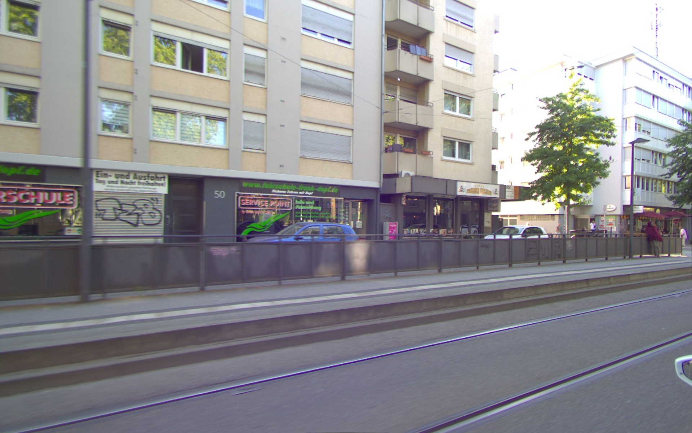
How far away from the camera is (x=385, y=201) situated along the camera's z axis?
19.4m

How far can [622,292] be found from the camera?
797cm

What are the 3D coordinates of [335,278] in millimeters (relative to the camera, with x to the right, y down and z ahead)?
(-290, 1214, 7576)

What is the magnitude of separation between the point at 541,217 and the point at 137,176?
3661 cm

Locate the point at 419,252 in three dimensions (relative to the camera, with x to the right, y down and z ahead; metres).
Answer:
(1.76, 0.79, 8.85)

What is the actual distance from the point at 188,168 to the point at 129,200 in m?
2.36

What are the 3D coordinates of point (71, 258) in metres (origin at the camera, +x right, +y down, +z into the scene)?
(-4.13, 0.57, 5.28)

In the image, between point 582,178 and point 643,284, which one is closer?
point 643,284

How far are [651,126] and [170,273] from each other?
46.3m

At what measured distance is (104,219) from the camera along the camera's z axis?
1302 centimetres

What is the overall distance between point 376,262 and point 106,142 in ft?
36.7

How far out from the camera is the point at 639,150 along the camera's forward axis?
34.8m

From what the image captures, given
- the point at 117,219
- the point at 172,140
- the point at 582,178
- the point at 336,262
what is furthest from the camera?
the point at 582,178

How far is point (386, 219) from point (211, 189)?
885 centimetres

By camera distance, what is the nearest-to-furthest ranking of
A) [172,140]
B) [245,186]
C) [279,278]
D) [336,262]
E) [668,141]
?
[279,278], [336,262], [172,140], [245,186], [668,141]

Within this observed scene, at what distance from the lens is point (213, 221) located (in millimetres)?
14876

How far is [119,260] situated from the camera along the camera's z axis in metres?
5.62

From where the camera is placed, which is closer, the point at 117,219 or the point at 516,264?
the point at 516,264

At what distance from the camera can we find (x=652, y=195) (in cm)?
3655

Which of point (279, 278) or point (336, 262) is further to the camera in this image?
point (336, 262)

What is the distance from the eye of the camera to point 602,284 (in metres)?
8.16

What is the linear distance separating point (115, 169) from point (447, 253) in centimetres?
1217

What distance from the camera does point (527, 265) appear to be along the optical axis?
10377mm
